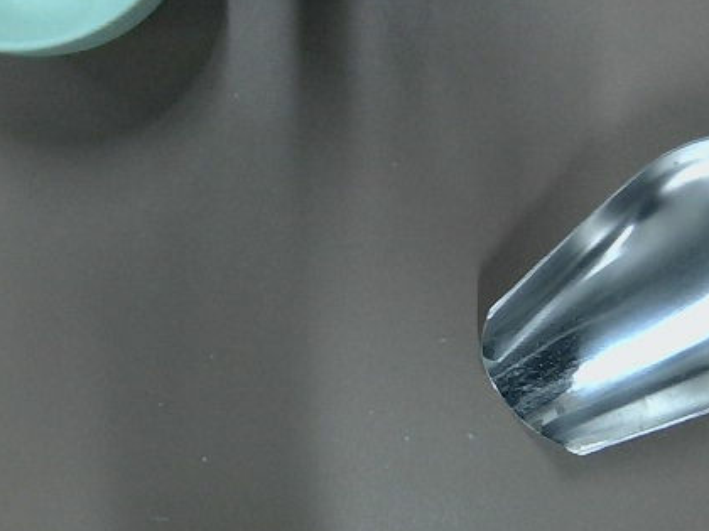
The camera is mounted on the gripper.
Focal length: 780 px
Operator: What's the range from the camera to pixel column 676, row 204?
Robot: 11.8 inches
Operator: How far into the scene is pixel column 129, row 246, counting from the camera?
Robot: 13.1 inches
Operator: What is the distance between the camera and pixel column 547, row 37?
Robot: 13.0 inches
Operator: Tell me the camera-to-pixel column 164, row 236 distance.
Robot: 13.1 inches
